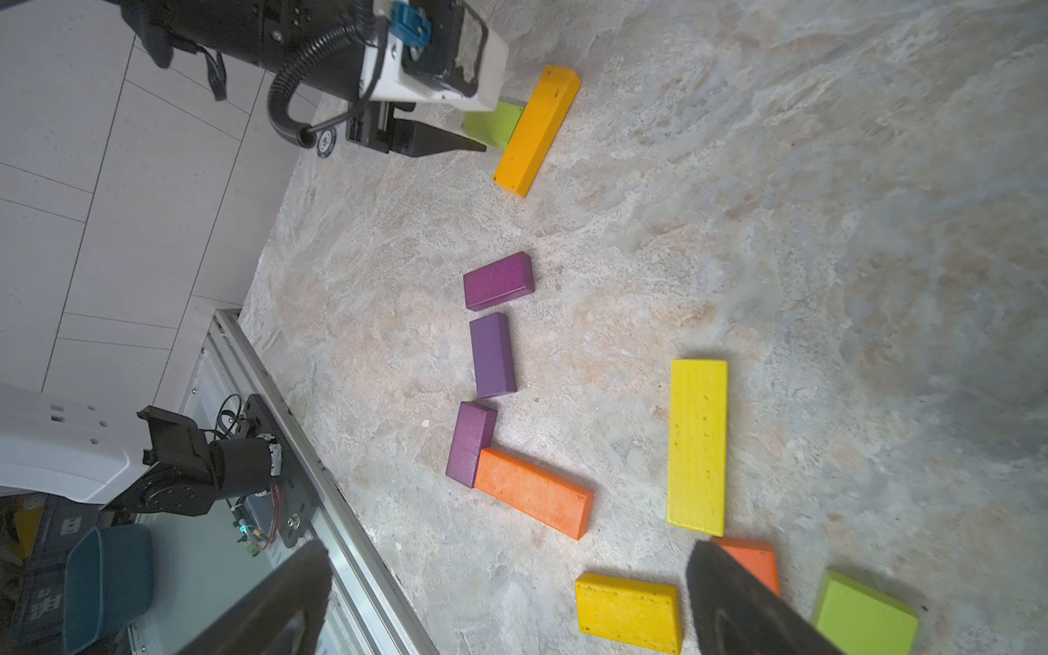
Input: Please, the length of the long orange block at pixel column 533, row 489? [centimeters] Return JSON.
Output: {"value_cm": 9.2}
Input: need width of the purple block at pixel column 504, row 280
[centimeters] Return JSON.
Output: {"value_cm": 3.3}
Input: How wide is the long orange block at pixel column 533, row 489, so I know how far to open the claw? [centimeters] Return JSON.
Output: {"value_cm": 3.3}
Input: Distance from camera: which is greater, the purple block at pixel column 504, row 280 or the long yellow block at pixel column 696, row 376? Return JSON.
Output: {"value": "purple block"}
